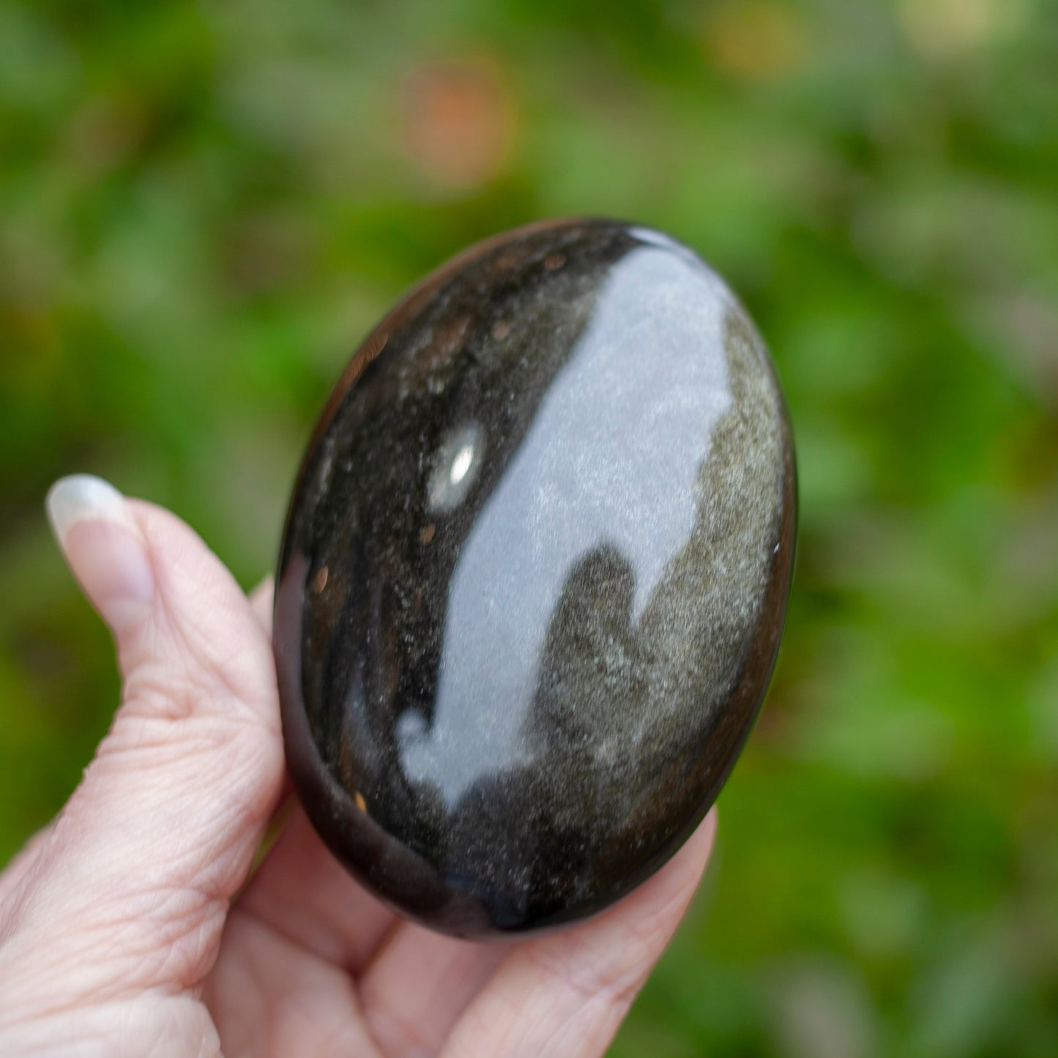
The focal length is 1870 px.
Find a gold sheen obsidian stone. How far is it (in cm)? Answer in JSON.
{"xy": [534, 575], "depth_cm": 22.3}
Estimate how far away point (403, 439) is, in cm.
23.3
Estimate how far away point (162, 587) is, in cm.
24.4
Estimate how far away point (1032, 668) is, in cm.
32.3
